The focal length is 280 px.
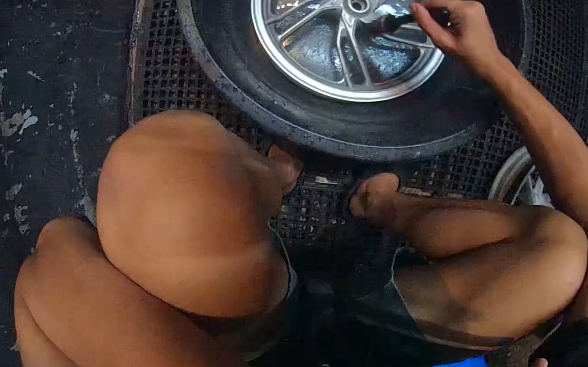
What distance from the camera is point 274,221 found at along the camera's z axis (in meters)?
0.686

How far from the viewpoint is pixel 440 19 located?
0.834 ft

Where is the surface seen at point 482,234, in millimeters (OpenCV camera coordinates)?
(222, 58, 269)

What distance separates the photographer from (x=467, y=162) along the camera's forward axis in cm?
62.3

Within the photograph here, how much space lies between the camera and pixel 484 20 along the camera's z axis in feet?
0.754

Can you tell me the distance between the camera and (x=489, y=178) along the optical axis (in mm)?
630

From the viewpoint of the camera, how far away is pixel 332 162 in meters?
0.673

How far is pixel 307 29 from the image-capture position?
0.501m

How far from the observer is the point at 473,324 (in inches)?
8.24

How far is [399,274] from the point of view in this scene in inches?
13.11
